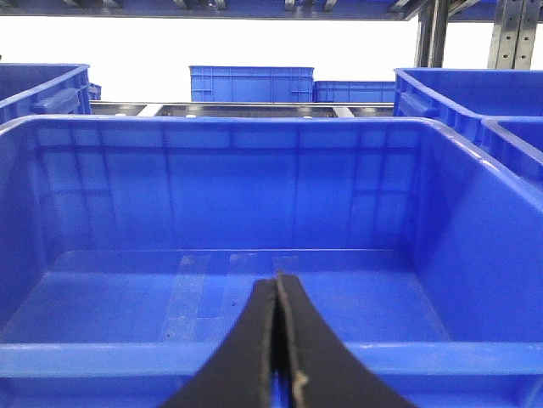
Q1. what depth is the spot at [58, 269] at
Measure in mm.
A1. approx. 445 mm

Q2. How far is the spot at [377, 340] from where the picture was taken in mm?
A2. approx. 363 mm

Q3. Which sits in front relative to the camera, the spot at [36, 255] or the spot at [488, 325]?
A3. the spot at [488, 325]

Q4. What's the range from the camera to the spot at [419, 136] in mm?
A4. approx. 418 mm

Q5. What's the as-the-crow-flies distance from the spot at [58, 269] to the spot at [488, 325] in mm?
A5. approx. 409 mm

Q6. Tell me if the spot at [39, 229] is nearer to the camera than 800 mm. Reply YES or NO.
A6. YES

